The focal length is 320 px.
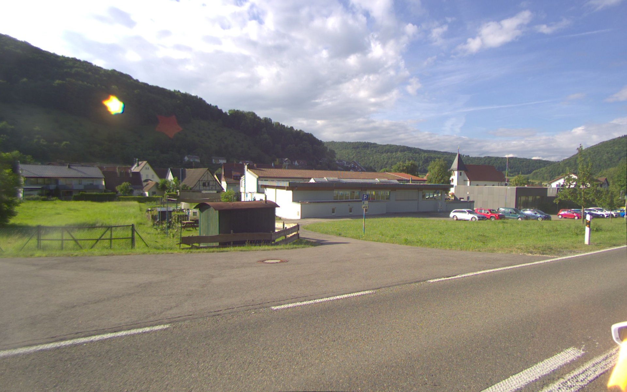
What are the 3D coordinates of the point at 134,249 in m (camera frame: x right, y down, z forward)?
(-5.98, 1.63, 10.61)

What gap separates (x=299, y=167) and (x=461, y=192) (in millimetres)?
38691

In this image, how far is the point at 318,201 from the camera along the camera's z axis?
148ft

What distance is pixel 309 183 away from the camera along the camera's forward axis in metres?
46.3

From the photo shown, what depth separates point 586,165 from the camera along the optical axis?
30.3 meters

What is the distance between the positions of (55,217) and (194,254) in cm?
3479

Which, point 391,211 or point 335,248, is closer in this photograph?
point 335,248

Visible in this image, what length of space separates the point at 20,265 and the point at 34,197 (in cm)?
6357

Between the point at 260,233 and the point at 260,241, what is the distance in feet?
1.19

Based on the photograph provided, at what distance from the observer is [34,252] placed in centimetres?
1030

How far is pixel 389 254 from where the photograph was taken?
30.7 feet

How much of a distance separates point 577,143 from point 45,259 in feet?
127

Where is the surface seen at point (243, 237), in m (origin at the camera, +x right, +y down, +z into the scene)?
(-3.35, 1.73, 14.88)

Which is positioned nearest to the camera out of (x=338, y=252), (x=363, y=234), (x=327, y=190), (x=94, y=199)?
(x=338, y=252)

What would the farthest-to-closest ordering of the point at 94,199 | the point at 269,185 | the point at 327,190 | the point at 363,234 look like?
the point at 94,199 → the point at 269,185 → the point at 327,190 → the point at 363,234

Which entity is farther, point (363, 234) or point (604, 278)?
point (363, 234)

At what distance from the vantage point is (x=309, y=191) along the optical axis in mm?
47275

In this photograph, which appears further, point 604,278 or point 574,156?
point 574,156

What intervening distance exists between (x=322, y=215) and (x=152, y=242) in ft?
101

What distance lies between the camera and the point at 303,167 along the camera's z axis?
74.6 m

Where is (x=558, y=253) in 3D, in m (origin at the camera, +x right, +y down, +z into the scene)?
(6.81, 1.49, 9.01)

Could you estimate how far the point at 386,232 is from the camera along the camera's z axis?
800 inches

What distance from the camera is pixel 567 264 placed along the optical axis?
751 cm
